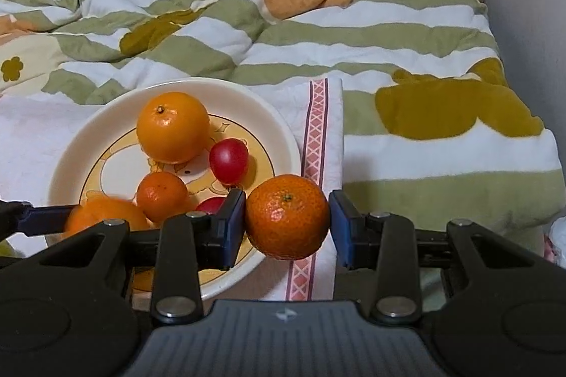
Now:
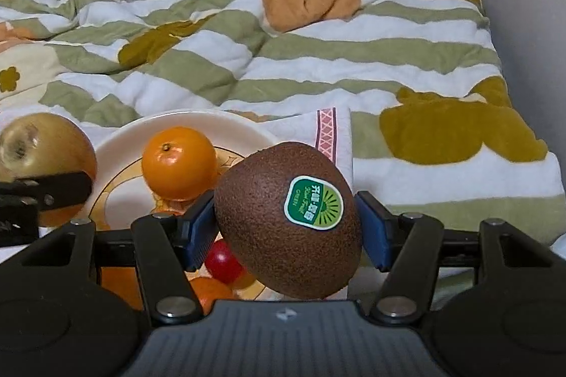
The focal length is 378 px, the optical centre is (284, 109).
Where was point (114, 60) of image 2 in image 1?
[115, 48]
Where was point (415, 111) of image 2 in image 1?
[410, 89]
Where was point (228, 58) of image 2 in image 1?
[227, 44]
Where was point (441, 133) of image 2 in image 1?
[436, 109]
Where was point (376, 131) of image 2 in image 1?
[372, 109]
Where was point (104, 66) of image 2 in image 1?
[106, 54]
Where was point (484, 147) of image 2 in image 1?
[478, 122]
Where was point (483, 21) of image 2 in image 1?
[480, 7]
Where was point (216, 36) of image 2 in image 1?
[216, 23]
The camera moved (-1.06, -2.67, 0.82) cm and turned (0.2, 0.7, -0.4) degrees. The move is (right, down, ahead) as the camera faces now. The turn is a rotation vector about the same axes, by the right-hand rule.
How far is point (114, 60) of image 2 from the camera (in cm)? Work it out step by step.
Match in image 1: (115, 48)
Lens distortion: too large to triangulate
Estimated depth ≈ 72.8 cm
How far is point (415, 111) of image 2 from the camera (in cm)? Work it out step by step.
Match in image 1: (410, 89)
Lens distortion: too large to triangulate
Estimated depth ≈ 48.5 cm
